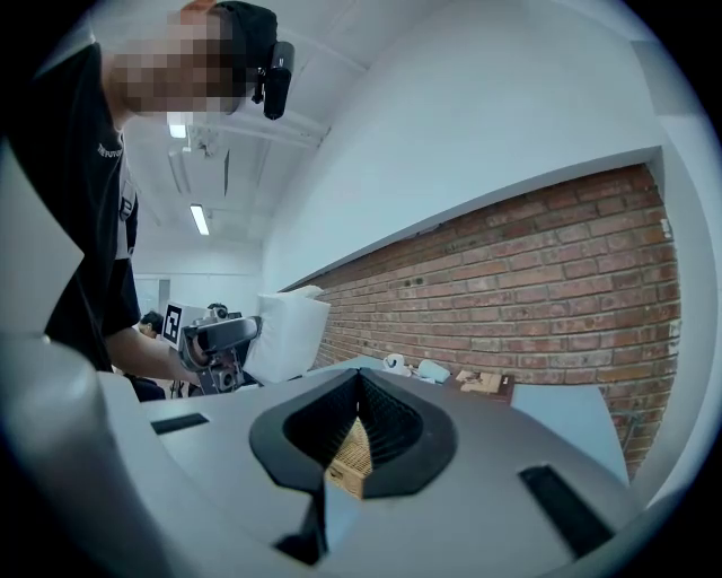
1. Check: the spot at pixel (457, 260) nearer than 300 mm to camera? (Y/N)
N
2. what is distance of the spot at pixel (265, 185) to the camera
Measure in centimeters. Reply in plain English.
Seen from the camera, the spot at pixel (265, 185) lies at a depth of 238.0 cm.
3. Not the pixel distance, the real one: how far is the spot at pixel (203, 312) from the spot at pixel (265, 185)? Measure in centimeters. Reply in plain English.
The distance separating the spot at pixel (203, 312) and the spot at pixel (265, 185) is roughly 309.2 cm.
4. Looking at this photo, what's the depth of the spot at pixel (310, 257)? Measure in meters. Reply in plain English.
The spot at pixel (310, 257) has a depth from the camera of 1.539 m.
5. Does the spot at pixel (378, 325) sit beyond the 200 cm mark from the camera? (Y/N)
N
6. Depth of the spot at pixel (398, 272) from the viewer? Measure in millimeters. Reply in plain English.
The camera is separated from the spot at pixel (398, 272) by 909 mm.
